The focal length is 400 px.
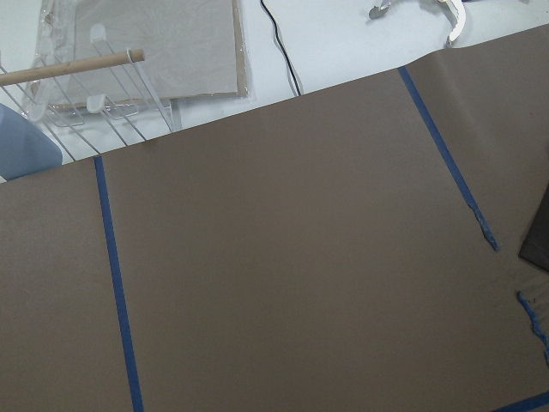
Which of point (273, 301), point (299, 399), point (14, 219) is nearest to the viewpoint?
point (299, 399)

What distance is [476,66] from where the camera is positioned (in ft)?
1.673

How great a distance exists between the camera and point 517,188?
45.4 cm

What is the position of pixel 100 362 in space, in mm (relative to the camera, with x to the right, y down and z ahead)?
(-180, 160, 413)

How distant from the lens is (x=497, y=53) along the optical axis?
0.515 m

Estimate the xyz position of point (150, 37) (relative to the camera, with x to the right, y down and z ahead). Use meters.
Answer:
(-0.209, -0.288, 0.671)

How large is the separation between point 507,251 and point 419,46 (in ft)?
1.246

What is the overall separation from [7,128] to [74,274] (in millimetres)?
187

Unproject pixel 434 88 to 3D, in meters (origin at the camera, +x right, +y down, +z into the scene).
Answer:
(0.201, -0.150, 0.502)

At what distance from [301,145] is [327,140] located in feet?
0.105

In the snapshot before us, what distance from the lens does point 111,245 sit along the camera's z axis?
456 millimetres

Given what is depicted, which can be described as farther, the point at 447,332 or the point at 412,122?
the point at 412,122

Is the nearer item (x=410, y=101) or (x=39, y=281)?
(x=39, y=281)

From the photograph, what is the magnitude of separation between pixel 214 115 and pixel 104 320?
34.3 cm

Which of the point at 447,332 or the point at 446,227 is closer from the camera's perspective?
the point at 447,332

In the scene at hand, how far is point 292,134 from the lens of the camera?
491mm

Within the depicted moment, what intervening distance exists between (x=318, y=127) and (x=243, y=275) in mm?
202

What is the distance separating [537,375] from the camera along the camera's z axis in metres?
0.387

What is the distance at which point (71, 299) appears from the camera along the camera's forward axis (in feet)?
1.431

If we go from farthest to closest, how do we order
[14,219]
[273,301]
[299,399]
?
[14,219] > [273,301] > [299,399]

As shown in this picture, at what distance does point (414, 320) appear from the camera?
411 millimetres

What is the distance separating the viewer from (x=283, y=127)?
1.622 ft
